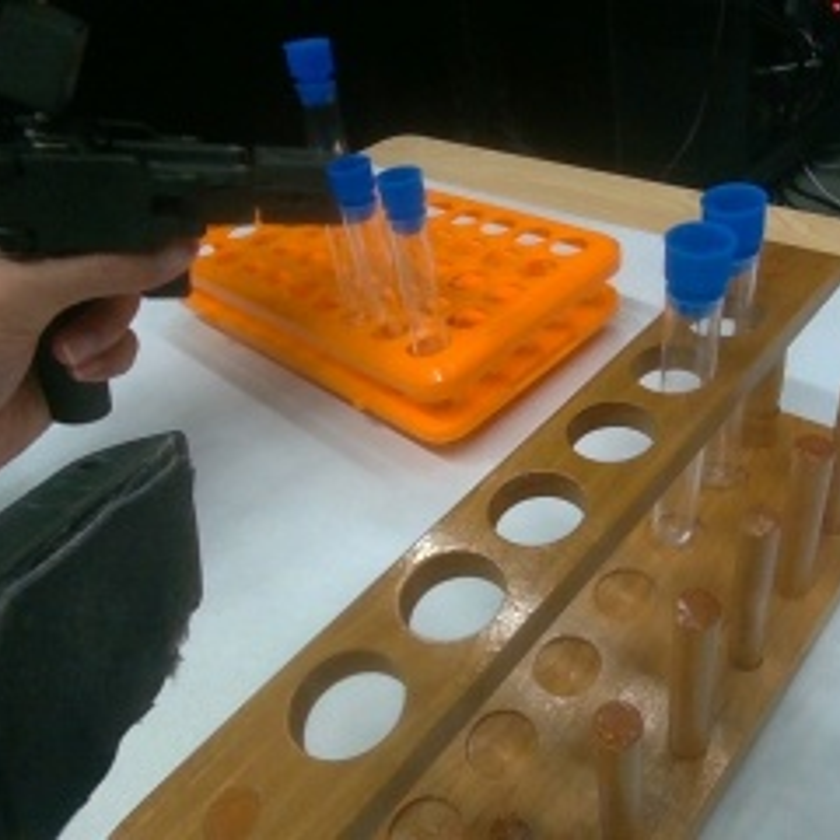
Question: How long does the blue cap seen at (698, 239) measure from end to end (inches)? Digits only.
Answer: 0.8

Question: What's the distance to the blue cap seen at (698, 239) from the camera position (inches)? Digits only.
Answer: 7.2

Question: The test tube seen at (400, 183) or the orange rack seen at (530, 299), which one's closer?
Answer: test tube

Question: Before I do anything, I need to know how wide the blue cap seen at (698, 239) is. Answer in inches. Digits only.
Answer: 0.6

